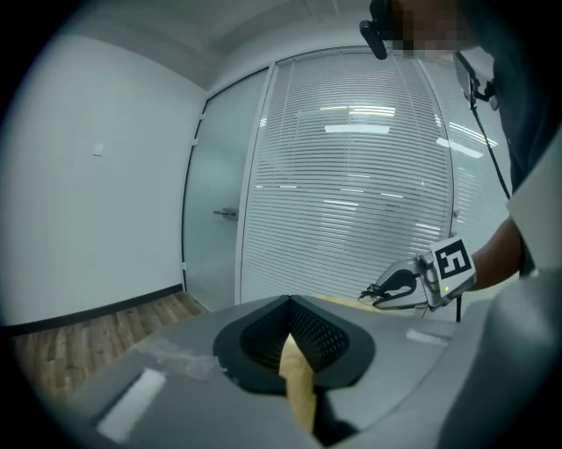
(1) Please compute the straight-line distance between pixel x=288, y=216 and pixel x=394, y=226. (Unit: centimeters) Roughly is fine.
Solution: 52 cm
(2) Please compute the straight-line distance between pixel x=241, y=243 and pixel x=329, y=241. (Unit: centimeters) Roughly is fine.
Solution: 53 cm
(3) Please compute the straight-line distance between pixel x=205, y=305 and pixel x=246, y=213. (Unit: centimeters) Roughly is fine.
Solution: 112 cm
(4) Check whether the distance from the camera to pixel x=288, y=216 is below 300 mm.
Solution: no
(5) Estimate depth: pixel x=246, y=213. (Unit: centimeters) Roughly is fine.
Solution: 79 cm
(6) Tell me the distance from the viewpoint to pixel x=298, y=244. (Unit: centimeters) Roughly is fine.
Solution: 68 cm
